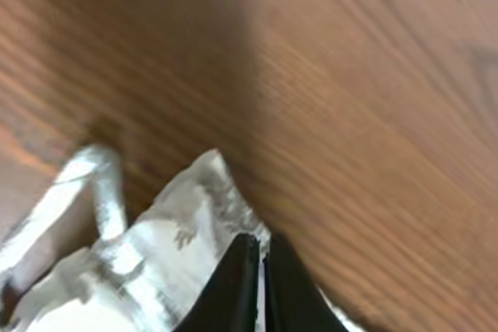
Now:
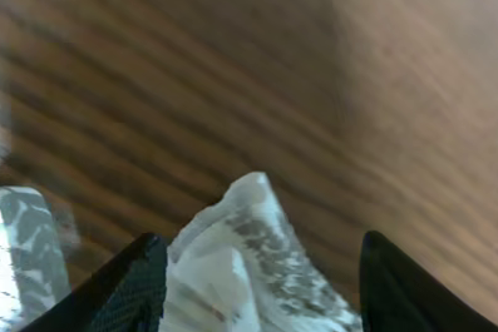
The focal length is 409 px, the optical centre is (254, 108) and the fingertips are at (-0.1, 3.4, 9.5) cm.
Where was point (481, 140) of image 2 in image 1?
[359, 141]
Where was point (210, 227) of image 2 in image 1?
[184, 182]
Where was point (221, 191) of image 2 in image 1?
[189, 161]
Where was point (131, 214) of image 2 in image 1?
[138, 174]
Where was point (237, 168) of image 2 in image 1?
[199, 148]
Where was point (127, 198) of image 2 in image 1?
[136, 165]
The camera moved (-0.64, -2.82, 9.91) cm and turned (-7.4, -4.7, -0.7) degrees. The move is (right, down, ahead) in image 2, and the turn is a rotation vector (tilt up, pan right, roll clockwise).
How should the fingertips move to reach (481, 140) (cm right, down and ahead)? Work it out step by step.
Match in image 1: (359, 141)
Lens distortion: small
Without the rotation = (359, 141) rotated by (7.4, 4.7, 0.7) degrees = (395, 90)
Shift in x = 395 − 481 = -86 px
Pixels from centre = 395 − 254 = 141 px
Depth = (focal length × move right − pixels from centre × move ahead) / shift = (409 × (-0.64) − 141 × 9.91) / (-86) = (-261.76 − 1397.31) / (-86) = -1659.07 / (-86) = 19.3 cm
Right of the camera = (x − centre x) × depth / focal length = (481 − 254) × 19.3 / 409 = 10.7 cm
Down from the camera = (y − centre y) × depth / focal length = (140 − 108) × 19.3 / 409 = 1.5 cm
Offset = (right, down, depth) − fingertips = (10.7, 1.5, 19.3) − (-0.1, 3.4, 9.5) = (10.8, -1.9, 9.8) cm
Would closing now pinch that exact spot? no
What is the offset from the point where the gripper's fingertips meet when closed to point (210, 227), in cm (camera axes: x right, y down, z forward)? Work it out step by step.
Match in image 1: (184, 182)
Lens distortion: small
Without the rotation = (184, 182) rotated by (7.4, 4.7, 0.7) degrees = (218, 127)
Shift in y = 127 − 227 = -100 px
Pixels from centre = 127 − 108 = 19 px
Depth = (focal length × move down − pixels from centre × move ahead) / shift = (409 × (-2.82) − 19 × 9.91) / (-100) = (-1153.38 − 188.29) / (-100) = -1341.67 / (-100) = 13.4 cm
Right of the camera = (x − centre x) × depth / focal length = (210 − 254) × 13.4 / 409 = -1.4 cm
Down from the camera = (y − centre y) × depth / focal length = (227 − 108) × 13.4 / 409 = 3.9 cm
Offset = (right, down, depth) − fingertips = (-1.4, 3.9, 13.4) − (-0.1, 3.4, 9.5) = (-1.3, 0.5, 3.9) cm
Would closing now pinch that exact spot? no
